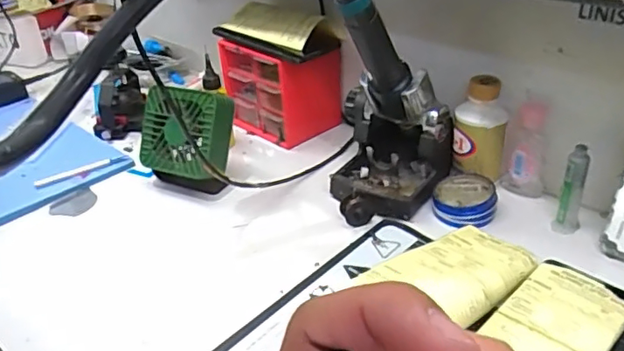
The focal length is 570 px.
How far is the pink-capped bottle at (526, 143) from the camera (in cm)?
59.5
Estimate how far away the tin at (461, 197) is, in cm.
58.1
